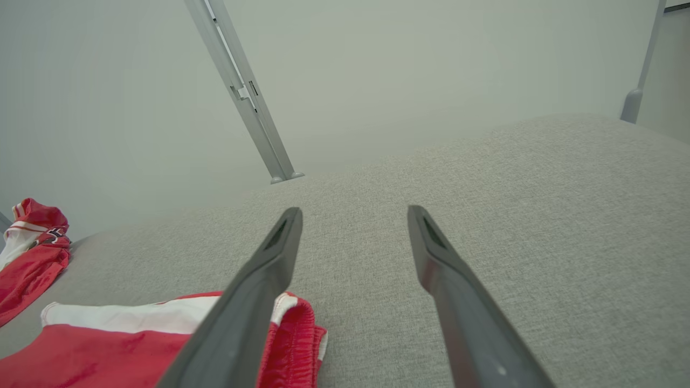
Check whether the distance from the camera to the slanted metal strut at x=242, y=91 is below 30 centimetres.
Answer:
No.
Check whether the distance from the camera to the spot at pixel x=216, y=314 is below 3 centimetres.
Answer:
No.
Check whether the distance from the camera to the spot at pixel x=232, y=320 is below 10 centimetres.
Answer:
Yes.
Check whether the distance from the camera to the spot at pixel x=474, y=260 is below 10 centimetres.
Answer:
No.
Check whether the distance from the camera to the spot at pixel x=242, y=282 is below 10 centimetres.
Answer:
Yes.
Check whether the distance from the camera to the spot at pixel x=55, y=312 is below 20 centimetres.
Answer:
No.
